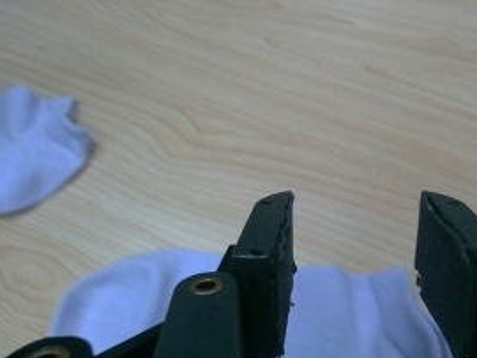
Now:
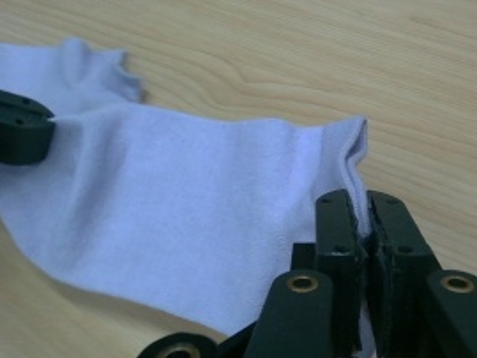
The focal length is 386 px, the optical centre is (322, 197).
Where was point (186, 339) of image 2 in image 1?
on the gripper
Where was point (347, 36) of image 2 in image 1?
[303, 86]
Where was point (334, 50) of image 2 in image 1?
[290, 101]
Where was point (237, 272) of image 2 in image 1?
hidden
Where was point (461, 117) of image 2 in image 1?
[414, 172]
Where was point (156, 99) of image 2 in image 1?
[104, 151]
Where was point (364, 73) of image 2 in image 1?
[319, 125]
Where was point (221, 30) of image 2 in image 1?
[177, 79]
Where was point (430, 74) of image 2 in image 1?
[384, 127]
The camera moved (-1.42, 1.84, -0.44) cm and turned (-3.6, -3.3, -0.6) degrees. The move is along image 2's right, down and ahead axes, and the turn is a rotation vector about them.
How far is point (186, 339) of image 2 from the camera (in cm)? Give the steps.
In image 1: it moves with the camera, so can't triangulate
Depth ~ 5.8 cm
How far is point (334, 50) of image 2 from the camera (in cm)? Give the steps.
In image 1: (290, 101)
Lens distortion: small
Without the rotation = (290, 101) rotated by (3.6, 3.3, 0.6) degrees = (313, 75)
Shift in y = 75 - 50 = 25 px
Pixels from centre = 75 - 197 = -122 px
Depth = (focal length * move down - pixels from centre * move ahead) / shift = (386 * 1.84 - (-122) * (-0.44)) / 25 = (710.24 - 53.68) / 25 = 656.56 / 25 = 26.3 cm
